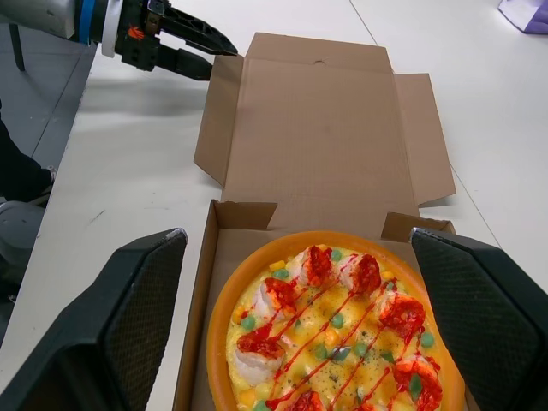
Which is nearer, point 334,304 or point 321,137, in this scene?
point 334,304

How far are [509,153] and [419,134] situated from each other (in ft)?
0.393

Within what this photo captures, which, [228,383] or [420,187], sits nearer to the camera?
[228,383]

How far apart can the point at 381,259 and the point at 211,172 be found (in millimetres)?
172

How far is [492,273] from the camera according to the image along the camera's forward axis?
0.068 metres

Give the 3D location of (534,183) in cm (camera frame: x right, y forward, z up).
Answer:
(29.8, 36.9, 2.9)

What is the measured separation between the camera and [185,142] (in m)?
0.366

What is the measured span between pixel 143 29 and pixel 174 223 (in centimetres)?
19.0

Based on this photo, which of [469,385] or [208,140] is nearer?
[469,385]

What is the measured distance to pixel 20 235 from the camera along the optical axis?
425 mm

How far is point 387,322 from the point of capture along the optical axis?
0.779 ft

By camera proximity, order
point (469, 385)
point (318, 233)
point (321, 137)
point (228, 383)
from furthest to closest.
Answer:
1. point (321, 137)
2. point (318, 233)
3. point (228, 383)
4. point (469, 385)

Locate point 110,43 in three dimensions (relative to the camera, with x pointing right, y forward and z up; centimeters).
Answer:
(-15.4, 32.4, 16.1)

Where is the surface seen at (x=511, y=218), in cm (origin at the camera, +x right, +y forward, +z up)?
(24.8, 33.7, -0.9)

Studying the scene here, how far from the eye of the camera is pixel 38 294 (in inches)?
10.45

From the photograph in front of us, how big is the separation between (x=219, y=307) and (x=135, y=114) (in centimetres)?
25.9

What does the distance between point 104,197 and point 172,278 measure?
0.268m

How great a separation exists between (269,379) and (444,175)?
0.268 m

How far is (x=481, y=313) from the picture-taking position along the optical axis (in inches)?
2.76

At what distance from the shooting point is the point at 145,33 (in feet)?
1.067

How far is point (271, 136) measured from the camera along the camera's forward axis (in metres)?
0.357

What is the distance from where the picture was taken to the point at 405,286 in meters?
0.259

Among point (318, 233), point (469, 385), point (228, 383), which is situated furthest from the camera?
point (318, 233)
